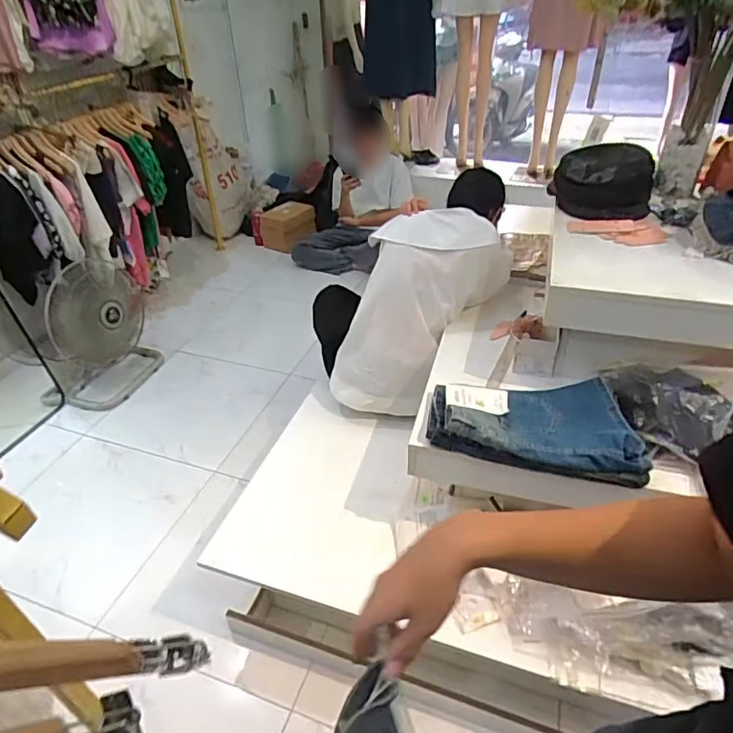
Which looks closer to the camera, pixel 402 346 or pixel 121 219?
pixel 402 346

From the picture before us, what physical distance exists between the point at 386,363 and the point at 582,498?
62.5cm

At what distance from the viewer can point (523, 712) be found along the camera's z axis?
1271 mm

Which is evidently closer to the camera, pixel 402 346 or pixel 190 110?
pixel 402 346

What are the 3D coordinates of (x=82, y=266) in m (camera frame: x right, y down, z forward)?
(-1.104, -0.388, 2.083)

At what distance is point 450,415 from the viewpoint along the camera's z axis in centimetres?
108.1

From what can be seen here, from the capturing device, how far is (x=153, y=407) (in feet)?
7.080

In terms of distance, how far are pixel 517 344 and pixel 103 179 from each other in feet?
5.784

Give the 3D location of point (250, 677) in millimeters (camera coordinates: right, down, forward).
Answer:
(-290, 780, 1360)

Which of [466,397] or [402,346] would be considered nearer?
[466,397]

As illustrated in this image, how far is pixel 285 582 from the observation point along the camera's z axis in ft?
4.032

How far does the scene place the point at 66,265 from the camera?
2.065m

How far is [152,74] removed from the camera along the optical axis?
7.732 feet

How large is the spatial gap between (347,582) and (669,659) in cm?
65.6

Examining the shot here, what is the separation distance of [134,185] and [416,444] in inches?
71.35

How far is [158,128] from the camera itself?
2.386 m

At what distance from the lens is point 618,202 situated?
4.387 ft

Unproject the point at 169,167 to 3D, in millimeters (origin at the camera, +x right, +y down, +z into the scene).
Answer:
(-903, -911, 2459)

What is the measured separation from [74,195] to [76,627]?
1493mm

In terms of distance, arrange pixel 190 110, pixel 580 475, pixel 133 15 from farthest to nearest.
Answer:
1. pixel 190 110
2. pixel 133 15
3. pixel 580 475

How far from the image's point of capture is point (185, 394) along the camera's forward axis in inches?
87.22

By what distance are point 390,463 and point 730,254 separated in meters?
0.939

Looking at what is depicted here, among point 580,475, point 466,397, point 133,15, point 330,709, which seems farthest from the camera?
point 133,15
